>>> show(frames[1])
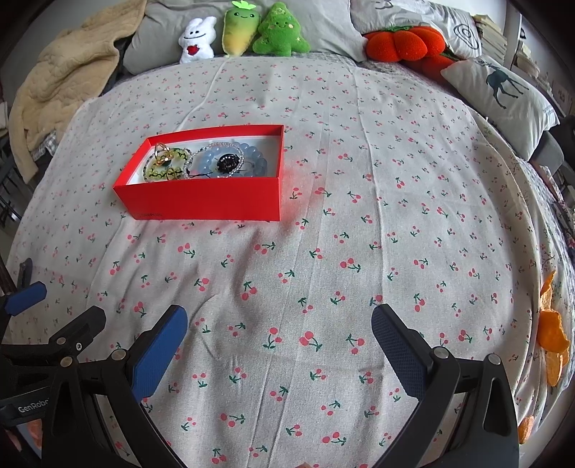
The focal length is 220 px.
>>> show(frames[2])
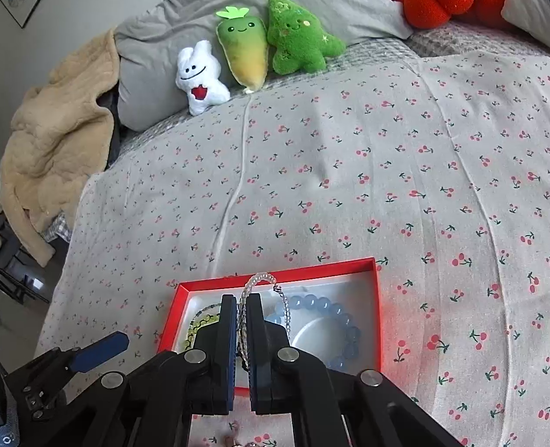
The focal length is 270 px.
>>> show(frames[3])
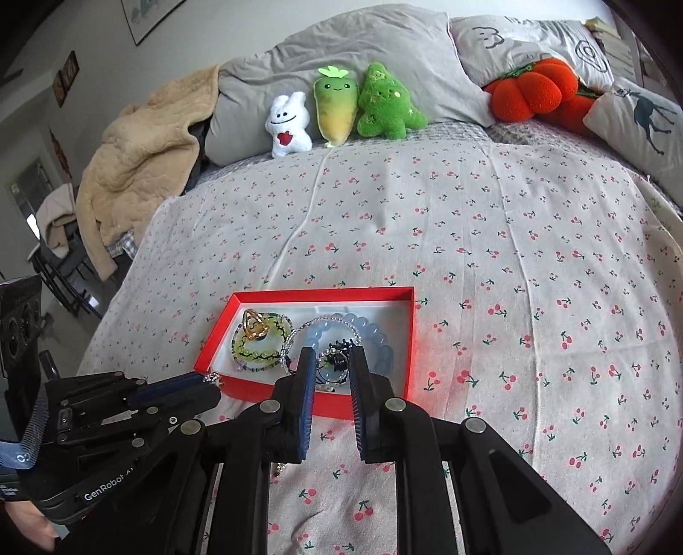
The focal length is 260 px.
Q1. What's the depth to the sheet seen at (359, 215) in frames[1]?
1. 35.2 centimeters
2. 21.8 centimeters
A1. 2. 21.8 centimeters

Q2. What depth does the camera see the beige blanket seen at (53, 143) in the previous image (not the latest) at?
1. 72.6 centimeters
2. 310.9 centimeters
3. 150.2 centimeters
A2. 1. 72.6 centimeters

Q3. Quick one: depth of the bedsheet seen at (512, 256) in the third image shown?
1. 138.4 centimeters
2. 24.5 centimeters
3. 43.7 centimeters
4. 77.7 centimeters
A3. 2. 24.5 centimeters

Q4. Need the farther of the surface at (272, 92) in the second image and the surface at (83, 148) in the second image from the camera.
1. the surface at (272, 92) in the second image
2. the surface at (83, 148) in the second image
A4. 2. the surface at (83, 148) in the second image

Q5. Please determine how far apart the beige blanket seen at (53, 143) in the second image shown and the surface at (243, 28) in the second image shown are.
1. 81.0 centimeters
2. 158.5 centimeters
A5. 1. 81.0 centimeters

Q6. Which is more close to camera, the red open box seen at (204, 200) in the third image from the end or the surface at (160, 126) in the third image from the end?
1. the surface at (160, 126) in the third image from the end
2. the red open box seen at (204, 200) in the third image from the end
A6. 2. the red open box seen at (204, 200) in the third image from the end

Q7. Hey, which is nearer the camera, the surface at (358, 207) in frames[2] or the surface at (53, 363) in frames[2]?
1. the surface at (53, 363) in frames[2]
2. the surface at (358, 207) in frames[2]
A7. 1. the surface at (53, 363) in frames[2]

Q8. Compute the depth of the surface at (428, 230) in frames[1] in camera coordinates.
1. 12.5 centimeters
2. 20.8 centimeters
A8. 2. 20.8 centimeters

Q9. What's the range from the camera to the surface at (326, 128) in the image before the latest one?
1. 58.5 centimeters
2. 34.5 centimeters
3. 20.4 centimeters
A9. 2. 34.5 centimeters

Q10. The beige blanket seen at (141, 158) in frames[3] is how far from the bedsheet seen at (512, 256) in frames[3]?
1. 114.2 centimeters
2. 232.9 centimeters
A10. 1. 114.2 centimeters

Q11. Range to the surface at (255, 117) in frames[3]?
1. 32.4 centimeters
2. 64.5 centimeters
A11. 2. 64.5 centimeters

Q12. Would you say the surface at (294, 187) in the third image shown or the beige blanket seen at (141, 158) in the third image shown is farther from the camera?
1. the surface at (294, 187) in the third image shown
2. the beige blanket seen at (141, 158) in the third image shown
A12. 2. the beige blanket seen at (141, 158) in the third image shown

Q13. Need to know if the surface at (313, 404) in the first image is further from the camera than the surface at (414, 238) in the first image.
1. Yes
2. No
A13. 2. No

